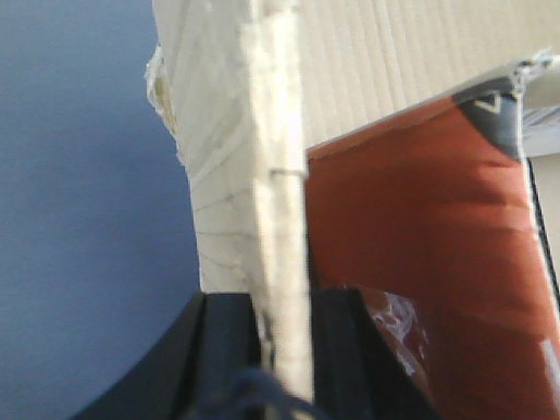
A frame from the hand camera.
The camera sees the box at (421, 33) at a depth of 29.2 cm.
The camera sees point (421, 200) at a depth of 13.9 cm.
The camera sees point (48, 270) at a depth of 43.7 cm.
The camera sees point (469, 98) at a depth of 11.7 cm.
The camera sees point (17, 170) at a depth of 45.3 cm.
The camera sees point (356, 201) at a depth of 17.4 cm.
